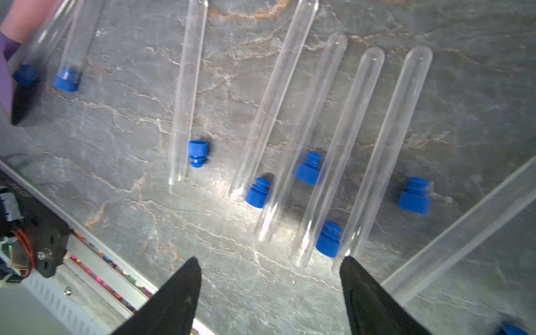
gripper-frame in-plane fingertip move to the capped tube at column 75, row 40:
Left: 21.2 centimetres and up: 10.8 centimetres.
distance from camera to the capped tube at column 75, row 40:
20.2 centimetres.
